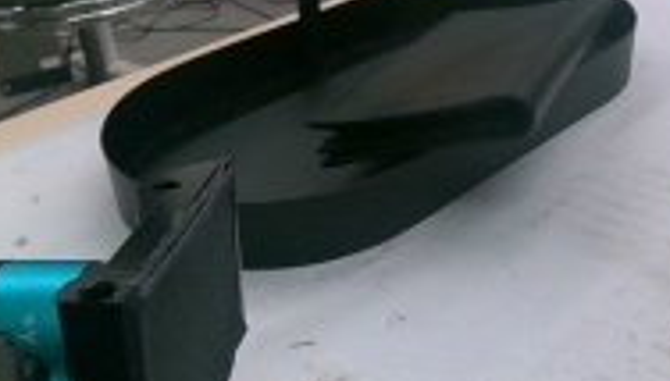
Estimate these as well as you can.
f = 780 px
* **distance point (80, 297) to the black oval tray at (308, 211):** 8.0 inches
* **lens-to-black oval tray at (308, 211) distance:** 11.0 inches
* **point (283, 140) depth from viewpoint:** 14.8 inches
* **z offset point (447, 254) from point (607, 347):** 2.0 inches
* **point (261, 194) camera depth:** 13.3 inches
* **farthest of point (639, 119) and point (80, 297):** Point (639, 119)
